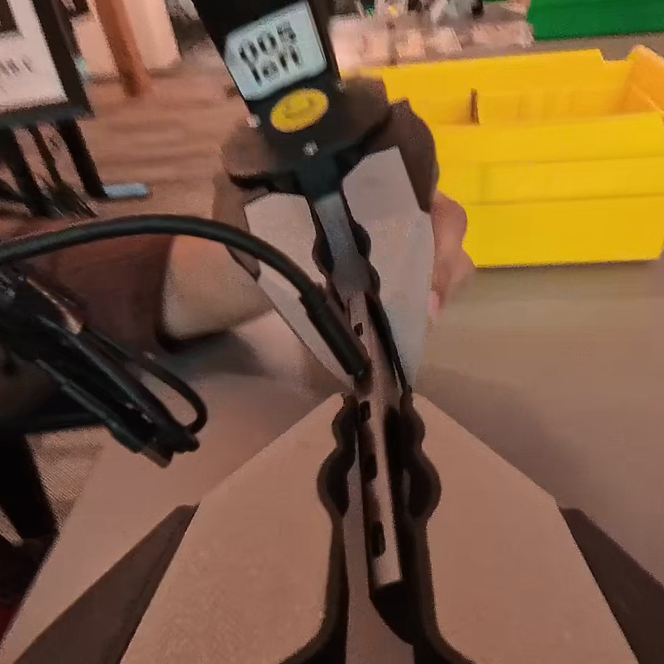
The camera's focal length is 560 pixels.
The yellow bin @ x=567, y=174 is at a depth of 394 mm.
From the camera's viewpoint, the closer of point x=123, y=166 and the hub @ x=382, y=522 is the hub @ x=382, y=522.
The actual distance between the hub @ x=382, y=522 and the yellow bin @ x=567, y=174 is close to 353 mm.
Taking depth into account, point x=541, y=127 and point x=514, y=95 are 201 mm apart.
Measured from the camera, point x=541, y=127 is 381 mm away.
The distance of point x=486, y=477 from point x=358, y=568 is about 156 mm.
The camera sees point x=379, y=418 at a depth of 138 mm.
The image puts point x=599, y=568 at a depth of 74 mm.
